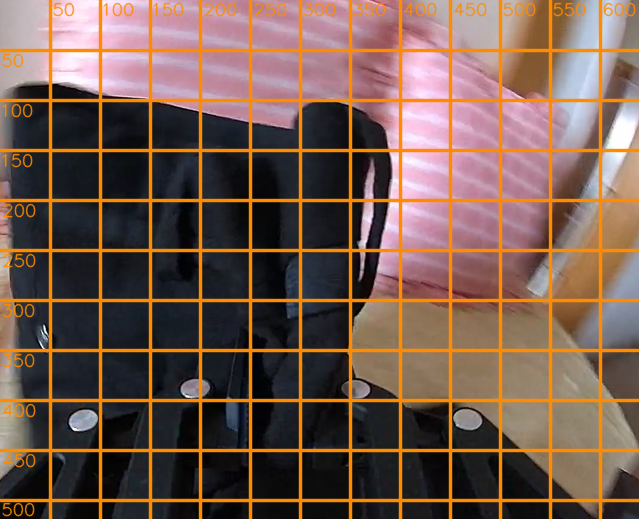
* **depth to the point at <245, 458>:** 66 mm
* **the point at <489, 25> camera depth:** 528 mm
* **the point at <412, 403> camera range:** 387 mm
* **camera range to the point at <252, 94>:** 412 mm
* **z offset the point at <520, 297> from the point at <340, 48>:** 279 mm
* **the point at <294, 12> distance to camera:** 388 mm
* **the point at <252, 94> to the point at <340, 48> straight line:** 140 mm
